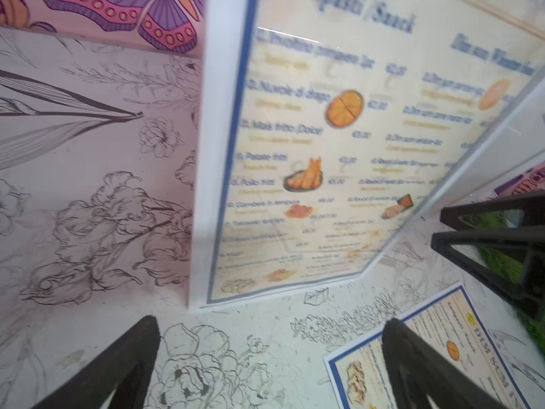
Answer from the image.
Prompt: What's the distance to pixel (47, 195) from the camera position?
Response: 9.6 inches from the camera.

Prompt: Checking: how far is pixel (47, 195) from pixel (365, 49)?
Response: Just about 12.6 inches.

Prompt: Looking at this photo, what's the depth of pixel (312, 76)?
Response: Pixel (312, 76) sits about 4.1 inches away.

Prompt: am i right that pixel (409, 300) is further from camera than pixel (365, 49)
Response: yes

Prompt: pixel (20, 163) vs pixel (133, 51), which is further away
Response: Pixel (133, 51) is further away.

